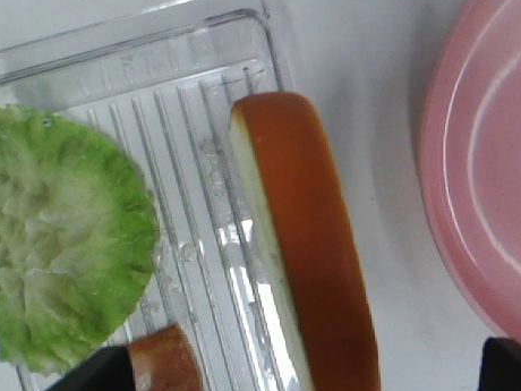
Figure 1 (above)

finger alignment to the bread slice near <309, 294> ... right: 0.2 cm, up: 1.4 cm
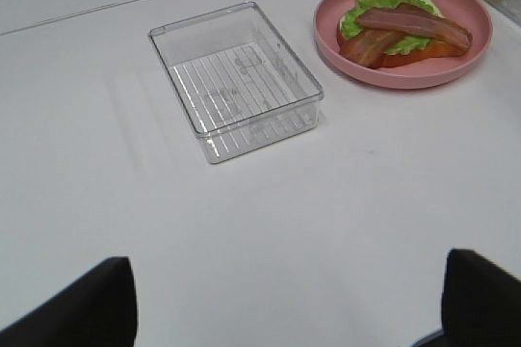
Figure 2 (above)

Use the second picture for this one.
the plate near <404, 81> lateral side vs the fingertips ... right
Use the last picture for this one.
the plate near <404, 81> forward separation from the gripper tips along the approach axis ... 40.4 cm
